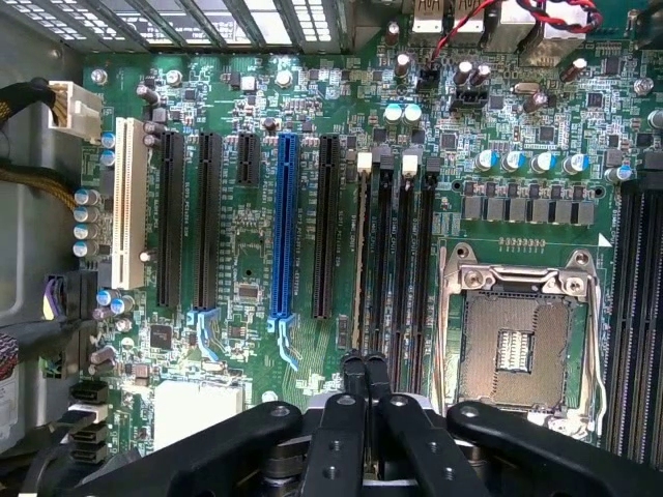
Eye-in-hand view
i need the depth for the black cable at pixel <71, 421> 20.6 cm
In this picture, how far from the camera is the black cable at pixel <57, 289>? 19.1 cm
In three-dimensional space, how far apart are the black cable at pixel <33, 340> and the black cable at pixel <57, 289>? 4.2 cm
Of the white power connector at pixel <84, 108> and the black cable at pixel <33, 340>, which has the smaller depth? The black cable
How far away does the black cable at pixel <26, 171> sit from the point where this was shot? 18.6 cm
